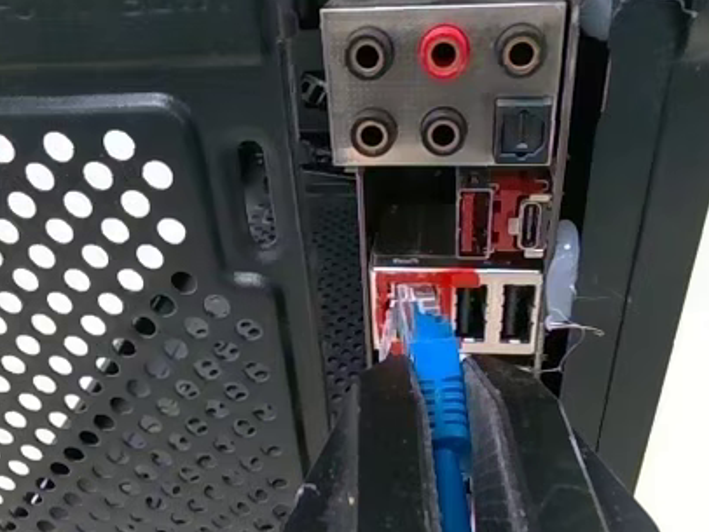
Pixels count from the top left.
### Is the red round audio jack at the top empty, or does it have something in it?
It's empty.

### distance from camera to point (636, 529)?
About 6 cm from the camera.

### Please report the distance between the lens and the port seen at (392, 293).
It's about 13 cm away.

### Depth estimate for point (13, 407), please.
Depth: 15 cm.

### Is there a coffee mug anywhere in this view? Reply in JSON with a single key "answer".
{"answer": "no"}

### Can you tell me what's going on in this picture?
A dark gripper is holding a blue cable at a panel of ports on what looks like the back of a computer case.

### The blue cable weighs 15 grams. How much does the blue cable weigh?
The blue cable weighs 15 grams.

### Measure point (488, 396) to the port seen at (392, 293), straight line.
Straight line: 5 cm.

